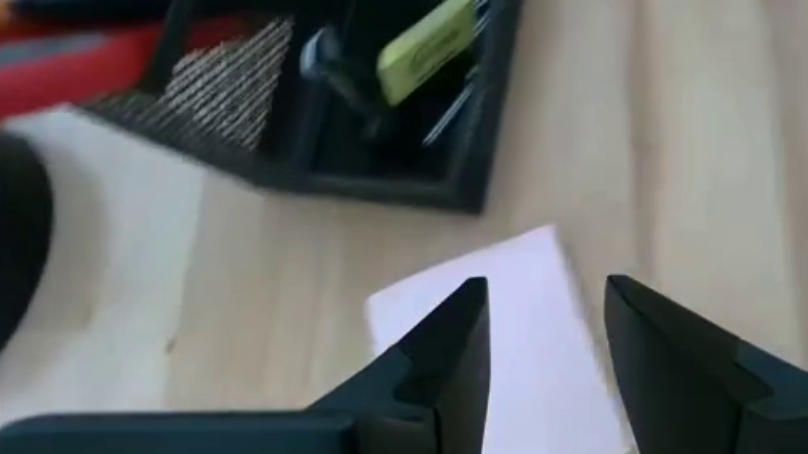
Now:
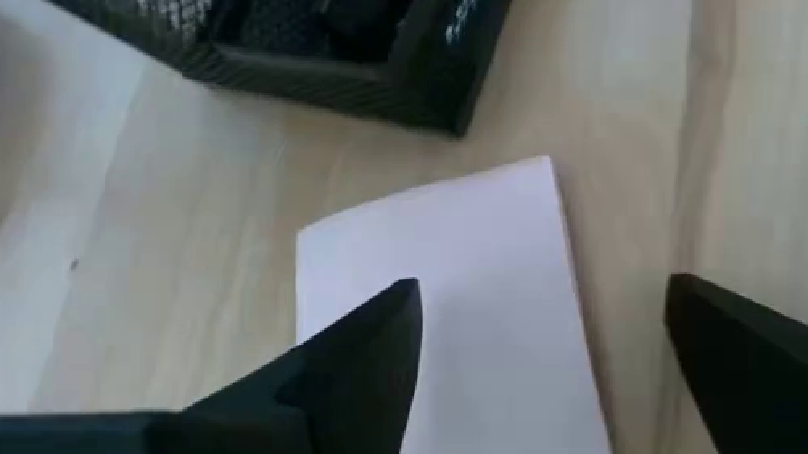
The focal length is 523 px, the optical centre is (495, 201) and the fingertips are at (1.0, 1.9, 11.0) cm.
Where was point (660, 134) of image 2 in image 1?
[618, 200]
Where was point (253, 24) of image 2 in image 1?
[327, 153]
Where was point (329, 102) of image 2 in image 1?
[377, 198]
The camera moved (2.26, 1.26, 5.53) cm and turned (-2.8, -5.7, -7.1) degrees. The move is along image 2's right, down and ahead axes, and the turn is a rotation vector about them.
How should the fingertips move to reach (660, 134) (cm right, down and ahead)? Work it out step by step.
Match in image 1: (618, 200)
Lens distortion: small
Corrected for the turn = (618, 200) rotated by (2.8, 5.7, 7.1) degrees = (675, 193)
Disparity in y = 193 - 134 = 59 px
Pixels from centre = 193 - 201 = -8 px
Depth = (focal length * move down - pixels from centre * move ahead) / disparity = (523 * 1.26 - (-8) * 5.53) / 59 = (658.98 - (-44.24)) / 59 = 703.22 / 59 = 11.9 cm
Right of the camera = (x - centre x) * depth / focal length = (660 - 495) * 11.9 / 523 = 3.8 cm
Down from the camera = (y - centre y) * depth / focal length = (134 - 201) * 11.9 / 523 = -1.5 cm
Offset = (right, down, depth) - fingertips = (3.8, -1.5, 11.9) - (1.0, 1.9, 11.0) = (2.8, -3.4, 0.9) cm
Is that point where the fingertips would close? no
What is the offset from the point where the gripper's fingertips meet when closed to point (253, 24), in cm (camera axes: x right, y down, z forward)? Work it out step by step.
Match in image 1: (327, 153)
Lens distortion: small
Corrected for the turn = (327, 153) rotated by (2.8, 5.7, 7.1) degrees = (390, 112)
Disparity in x = 390 - 253 = 137 px
Pixels from centre = 390 - 495 = -105 px
Depth = (focal length * move right - pixels from centre * move ahead) / disparity = (523 * 2.26 - (-105) * 5.53) / 137 = (1181.98 - (-580.65)) / 137 = 1762.63 / 137 = 12.9 cm
Right of the camera = (x - centre x) * depth / focal length = (253 - 495) * 12.9 / 523 = -6.0 cm
Down from the camera = (y - centre y) * depth / focal length = (24 - 201) * 12.9 / 523 = -4.4 cm
Offset = (right, down, depth) - fingertips = (-6.0, -4.4, 12.9) - (1.0, 1.9, 11.0) = (-7.0, -6.3, 1.9) cm
Is that point where the fingertips would close? no
